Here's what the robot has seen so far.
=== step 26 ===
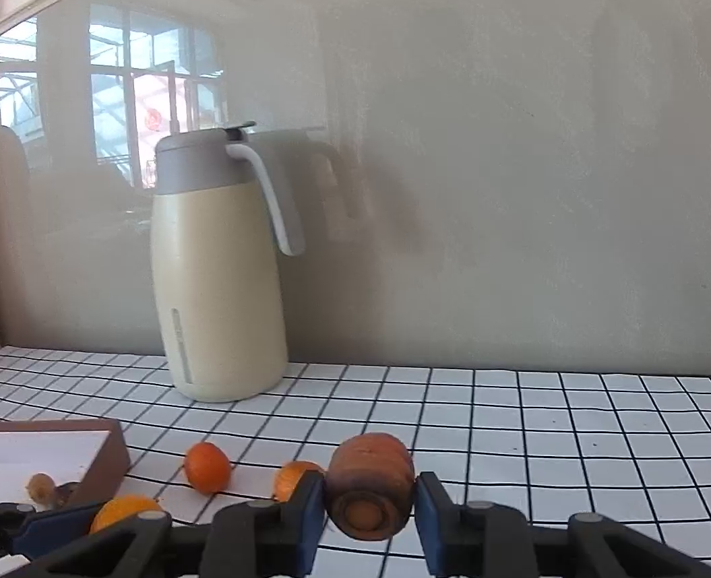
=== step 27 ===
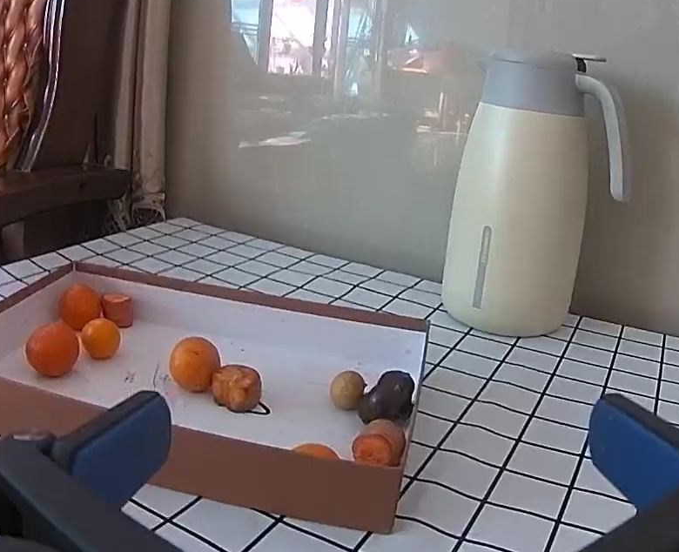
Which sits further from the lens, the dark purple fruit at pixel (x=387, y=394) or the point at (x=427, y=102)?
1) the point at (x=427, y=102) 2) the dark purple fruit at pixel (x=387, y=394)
1) the point at (x=427, y=102)
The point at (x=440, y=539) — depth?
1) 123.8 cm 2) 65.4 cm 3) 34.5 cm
3) 34.5 cm
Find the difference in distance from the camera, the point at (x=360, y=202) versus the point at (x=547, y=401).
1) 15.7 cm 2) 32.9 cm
2) 32.9 cm
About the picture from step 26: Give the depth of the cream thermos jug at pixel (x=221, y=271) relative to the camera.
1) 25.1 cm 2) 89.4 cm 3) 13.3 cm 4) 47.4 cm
4) 47.4 cm
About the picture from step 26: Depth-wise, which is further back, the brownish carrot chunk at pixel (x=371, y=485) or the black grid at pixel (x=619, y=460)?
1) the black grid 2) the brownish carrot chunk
1) the black grid
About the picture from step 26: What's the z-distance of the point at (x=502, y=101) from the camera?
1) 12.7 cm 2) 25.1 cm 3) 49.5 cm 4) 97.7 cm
3) 49.5 cm
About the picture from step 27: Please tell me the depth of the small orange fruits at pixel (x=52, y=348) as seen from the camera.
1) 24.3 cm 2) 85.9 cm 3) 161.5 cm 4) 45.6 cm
4) 45.6 cm
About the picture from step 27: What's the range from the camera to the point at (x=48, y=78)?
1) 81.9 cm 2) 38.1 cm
1) 81.9 cm
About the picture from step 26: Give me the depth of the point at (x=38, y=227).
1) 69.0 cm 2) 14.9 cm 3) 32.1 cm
1) 69.0 cm
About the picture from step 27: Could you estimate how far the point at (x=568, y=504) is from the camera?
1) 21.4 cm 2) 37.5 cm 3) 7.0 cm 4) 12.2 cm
2) 37.5 cm
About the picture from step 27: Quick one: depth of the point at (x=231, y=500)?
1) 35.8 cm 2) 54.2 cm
1) 35.8 cm
